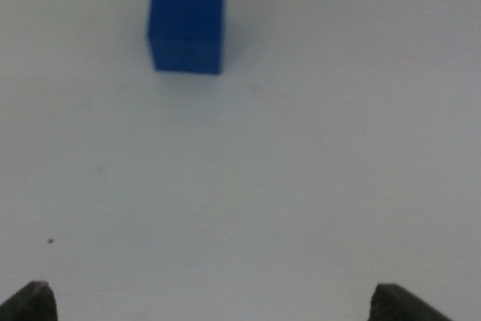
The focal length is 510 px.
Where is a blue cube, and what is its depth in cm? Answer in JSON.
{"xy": [185, 33], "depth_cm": 32.6}
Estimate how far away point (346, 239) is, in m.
0.35
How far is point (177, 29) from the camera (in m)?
0.33
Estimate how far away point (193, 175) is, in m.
0.36
